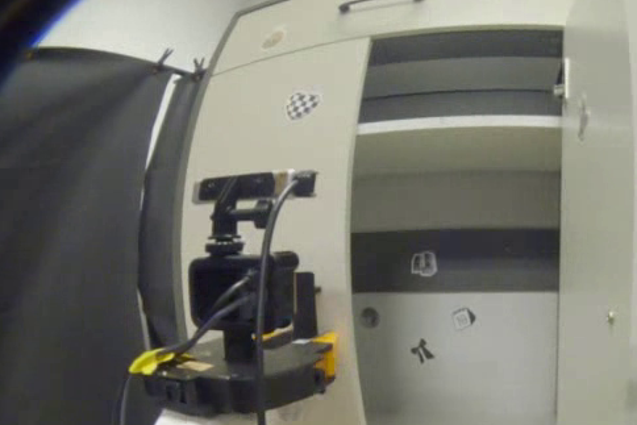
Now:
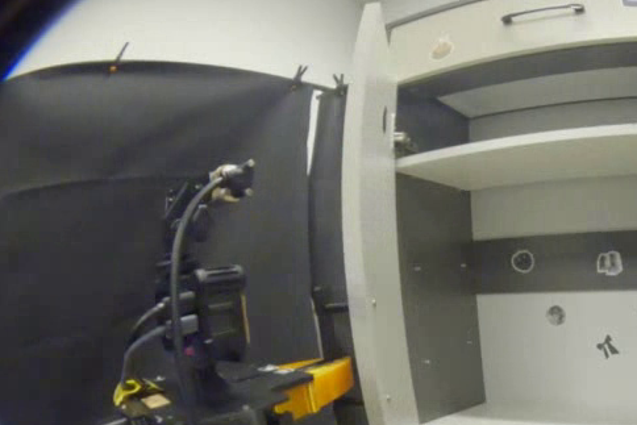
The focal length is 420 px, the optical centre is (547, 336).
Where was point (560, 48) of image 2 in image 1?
[389, 36]
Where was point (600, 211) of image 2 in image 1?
[416, 209]
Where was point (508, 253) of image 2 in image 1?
hidden
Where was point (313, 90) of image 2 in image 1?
[172, 74]
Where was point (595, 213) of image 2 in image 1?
[411, 211]
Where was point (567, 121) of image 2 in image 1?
[395, 114]
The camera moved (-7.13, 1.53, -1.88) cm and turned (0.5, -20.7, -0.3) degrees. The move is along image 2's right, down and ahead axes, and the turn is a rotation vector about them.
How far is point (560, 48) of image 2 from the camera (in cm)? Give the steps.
In image 1: (389, 36)
Lens distortion: too large to triangulate
Depth by eye ≈ 43.3 cm
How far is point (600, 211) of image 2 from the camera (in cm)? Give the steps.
In image 1: (416, 209)
Lens distortion: too large to triangulate
Depth by eye ≈ 75.7 cm
